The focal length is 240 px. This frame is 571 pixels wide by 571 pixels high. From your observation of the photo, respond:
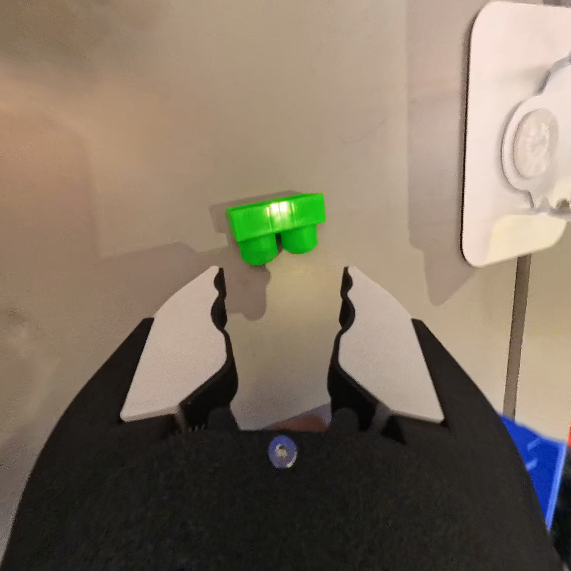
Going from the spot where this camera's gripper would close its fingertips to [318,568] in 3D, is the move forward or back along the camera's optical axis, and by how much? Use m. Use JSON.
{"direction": "back", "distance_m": 0.107}

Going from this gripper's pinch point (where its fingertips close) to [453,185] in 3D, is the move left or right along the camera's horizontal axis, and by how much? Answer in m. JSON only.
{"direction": "right", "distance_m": 0.164}

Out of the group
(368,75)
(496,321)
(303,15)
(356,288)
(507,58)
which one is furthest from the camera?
(496,321)

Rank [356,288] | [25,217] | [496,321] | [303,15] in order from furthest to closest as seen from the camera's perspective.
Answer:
[496,321], [303,15], [25,217], [356,288]

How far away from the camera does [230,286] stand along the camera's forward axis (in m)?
0.186

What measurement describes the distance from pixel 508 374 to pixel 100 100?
0.510 meters

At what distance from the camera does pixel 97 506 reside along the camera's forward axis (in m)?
0.042

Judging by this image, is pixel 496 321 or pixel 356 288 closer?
pixel 356 288

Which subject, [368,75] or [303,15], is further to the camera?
[368,75]

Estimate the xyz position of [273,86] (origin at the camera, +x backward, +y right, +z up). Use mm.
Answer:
(-167, -8, 139)

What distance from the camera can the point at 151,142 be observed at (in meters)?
0.152

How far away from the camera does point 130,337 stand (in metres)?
0.080

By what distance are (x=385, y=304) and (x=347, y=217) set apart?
5.03 inches

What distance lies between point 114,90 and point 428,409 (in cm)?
21.5

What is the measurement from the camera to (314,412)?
0.782 feet

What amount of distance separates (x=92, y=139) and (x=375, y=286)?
181mm

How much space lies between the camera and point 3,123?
0.129m

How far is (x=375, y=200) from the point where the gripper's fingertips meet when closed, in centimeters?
12.3

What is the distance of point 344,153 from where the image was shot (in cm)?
19.3

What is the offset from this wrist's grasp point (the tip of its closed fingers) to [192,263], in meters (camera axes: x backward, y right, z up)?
(-0.031, -0.067, 0.007)

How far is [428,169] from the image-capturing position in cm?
22.1

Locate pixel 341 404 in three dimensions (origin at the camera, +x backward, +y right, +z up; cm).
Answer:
(-7.5, 1.8, -3.8)

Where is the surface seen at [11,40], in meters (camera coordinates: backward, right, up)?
(-0.124, -0.141, 0.126)

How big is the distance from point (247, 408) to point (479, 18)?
0.386 meters

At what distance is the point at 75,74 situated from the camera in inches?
5.28

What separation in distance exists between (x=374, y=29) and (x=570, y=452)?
2.877 metres

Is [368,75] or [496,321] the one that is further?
[496,321]
